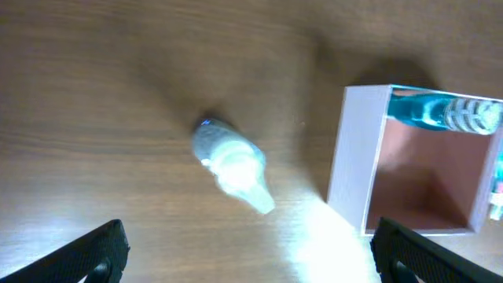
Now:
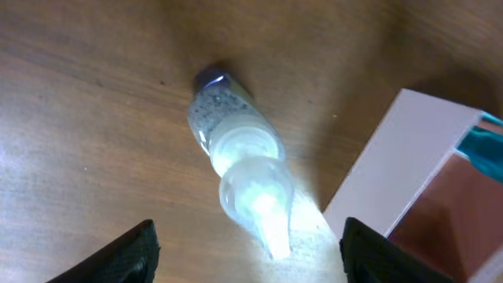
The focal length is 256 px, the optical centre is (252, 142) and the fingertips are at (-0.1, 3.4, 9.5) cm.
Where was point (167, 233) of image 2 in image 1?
[204, 257]
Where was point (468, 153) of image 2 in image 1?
[395, 116]
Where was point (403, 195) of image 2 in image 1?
[369, 162]
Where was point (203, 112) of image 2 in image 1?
[200, 143]
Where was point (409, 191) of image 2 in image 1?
[371, 156]
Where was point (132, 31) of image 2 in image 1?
[141, 110]
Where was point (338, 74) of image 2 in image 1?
[293, 93]
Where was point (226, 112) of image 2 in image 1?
[214, 138]
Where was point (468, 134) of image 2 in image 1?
[390, 103]
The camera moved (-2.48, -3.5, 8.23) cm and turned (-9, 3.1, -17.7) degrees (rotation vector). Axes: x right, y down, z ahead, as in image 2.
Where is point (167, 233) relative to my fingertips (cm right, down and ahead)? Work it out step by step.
Match in image 1: (204, 257)
Lens distortion: small
With the camera's turn undone = (204, 257) rotated by (9, -3.1, 17.7) degrees = (167, 192)
Shift in y = 192 - 233 = -41 px
Pixels from centre = 192 - 142 = 50 px
Depth = (focal length * move down - pixels from centre * move ahead) / shift = (256 * (-3.5) - 50 * 8.23) / (-41) = (-896 - 411.5) / (-41) = -1307.5 / (-41) = 31.9 cm
Right of the camera: about -10.6 cm
Down from the camera: about 11.6 cm
From the fingertips = (right, down, depth) - fingertips = (-10.6, 11.6, 31.9) - (-0.1, 3.4, 9.5) = (-10.5, 8.2, 22.4) cm
Would the fingertips close on that exact spot? no
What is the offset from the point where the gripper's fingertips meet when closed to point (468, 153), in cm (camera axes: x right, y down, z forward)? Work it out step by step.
Match in image 1: (395, 116)
Lens distortion: small
With the camera's turn undone = (395, 116) rotated by (9, -3.1, 17.7) degrees = (387, 119)
Shift in x = 387 - 468 = -81 px
Pixels from centre = 387 - 252 = 135 px
Depth = (focal length * move right - pixels from centre * move ahead) / shift = (256 * (-2.48) - 135 * 8.23) / (-81) = (-634.88 - 1111.05) / (-81) = -1745.93 / (-81) = 21.6 cm
Right of the camera: about 18.5 cm
Down from the camera: about 1.0 cm
From the fingertips = (right, down, depth) - fingertips = (18.5, 1.0, 21.6) - (-0.1, 3.4, 9.5) = (18.6, -2.4, 12.1) cm
Would the fingertips close on that exact spot? no
